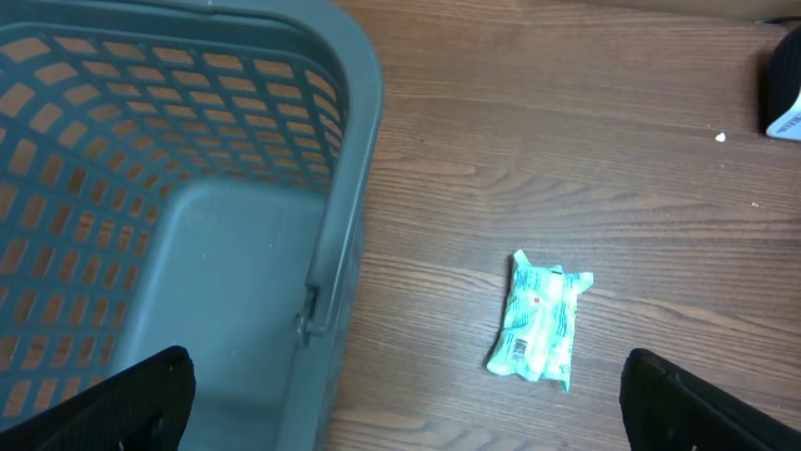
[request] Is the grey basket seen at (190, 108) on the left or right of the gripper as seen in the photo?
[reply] left
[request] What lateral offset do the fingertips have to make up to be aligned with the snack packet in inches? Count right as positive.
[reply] 5.0
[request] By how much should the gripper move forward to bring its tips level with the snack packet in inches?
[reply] 9.3
